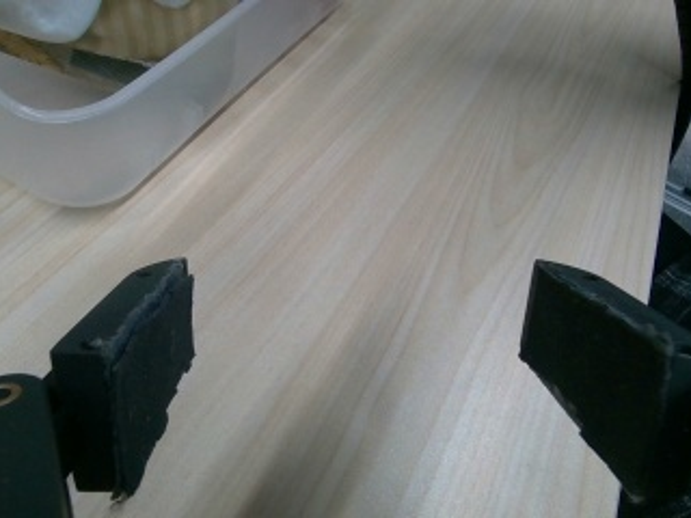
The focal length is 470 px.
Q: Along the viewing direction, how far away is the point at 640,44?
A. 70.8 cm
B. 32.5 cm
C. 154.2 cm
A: B. 32.5 cm
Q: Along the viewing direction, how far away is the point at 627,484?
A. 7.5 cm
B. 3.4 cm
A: A. 7.5 cm
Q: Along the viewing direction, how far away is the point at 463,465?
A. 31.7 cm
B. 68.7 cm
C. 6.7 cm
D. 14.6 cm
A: D. 14.6 cm
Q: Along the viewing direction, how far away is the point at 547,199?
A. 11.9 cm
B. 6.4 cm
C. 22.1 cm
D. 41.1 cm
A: C. 22.1 cm
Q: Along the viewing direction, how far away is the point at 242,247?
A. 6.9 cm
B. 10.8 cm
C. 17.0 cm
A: C. 17.0 cm
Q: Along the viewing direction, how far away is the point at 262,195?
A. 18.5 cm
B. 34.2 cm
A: A. 18.5 cm
